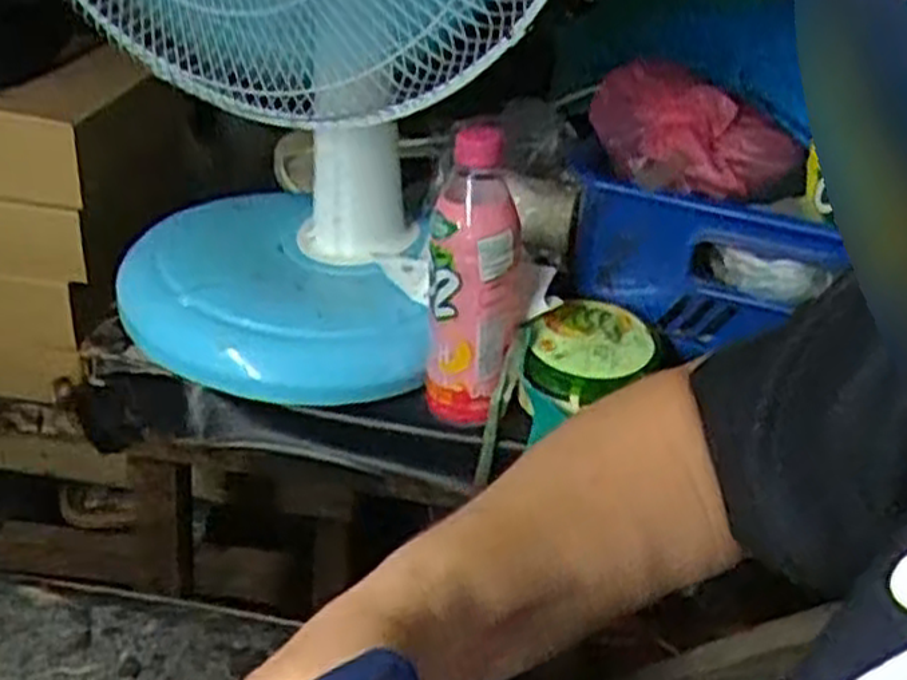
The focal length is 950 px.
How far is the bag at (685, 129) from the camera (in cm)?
74.0
